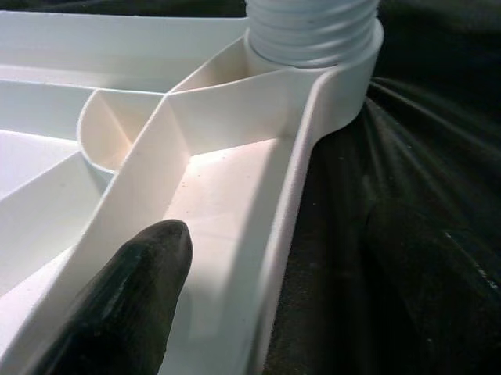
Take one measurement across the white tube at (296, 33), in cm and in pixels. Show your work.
True span ≈ 5.0 cm
Edge pixels: (249, 33), (372, 33)
Span in the image = 372 − 249 = 123 px
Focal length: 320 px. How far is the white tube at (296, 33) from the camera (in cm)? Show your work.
Depth = focal length × true span ÷ span in the image = 320 × 5.0 ÷ 123 = 13.0 cm
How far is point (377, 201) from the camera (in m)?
0.126
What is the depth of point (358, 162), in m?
0.142
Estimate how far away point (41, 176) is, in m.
0.112
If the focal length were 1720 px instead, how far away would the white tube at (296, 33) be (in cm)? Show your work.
Depth = focal length × true span ÷ span in the image = 1720 × 5.0 ÷ 123 = 69.9 cm
